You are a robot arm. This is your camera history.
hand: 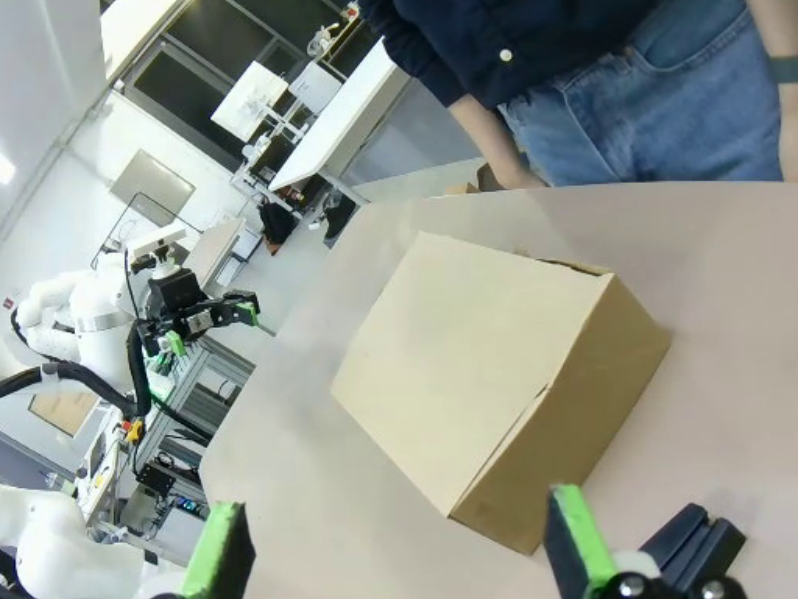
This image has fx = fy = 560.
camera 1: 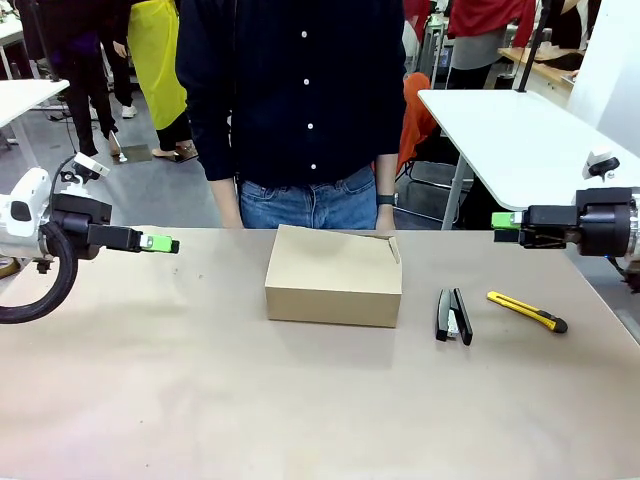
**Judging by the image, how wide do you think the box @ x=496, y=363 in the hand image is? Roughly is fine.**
Approximately 18 centimetres.

